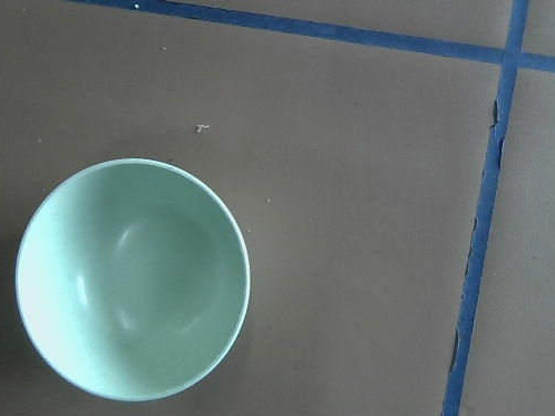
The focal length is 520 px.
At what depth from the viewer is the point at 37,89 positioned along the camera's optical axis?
0.364 m

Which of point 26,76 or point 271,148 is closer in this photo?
point 271,148

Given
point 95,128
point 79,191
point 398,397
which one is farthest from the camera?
point 95,128

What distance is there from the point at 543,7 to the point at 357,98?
13.3 centimetres

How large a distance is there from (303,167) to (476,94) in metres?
0.122

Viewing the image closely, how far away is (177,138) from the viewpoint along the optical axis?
35.2 cm

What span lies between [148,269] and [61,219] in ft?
0.201

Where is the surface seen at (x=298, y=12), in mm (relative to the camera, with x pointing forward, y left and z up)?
(340, -14, 130)

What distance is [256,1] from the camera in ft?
1.128

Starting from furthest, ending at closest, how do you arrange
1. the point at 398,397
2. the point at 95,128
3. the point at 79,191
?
the point at 95,128 → the point at 398,397 → the point at 79,191

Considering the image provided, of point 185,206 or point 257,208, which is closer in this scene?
point 185,206

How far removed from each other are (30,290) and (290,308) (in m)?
0.156

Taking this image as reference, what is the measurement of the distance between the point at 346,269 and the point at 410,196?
0.063 metres

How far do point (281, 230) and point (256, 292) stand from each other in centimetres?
4.4

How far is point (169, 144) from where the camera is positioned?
35.2 centimetres

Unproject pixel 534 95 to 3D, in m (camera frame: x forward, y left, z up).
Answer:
(0.320, -0.165, 0.072)

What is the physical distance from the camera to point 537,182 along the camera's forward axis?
0.319 metres

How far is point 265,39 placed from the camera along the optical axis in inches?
13.51

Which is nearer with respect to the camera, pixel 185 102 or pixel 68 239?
pixel 68 239

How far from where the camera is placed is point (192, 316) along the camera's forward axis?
33.3 centimetres

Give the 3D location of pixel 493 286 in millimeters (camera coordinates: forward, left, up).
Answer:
(323, -138, -50)

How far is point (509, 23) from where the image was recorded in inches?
12.67

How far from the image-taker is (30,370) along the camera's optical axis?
0.362 m
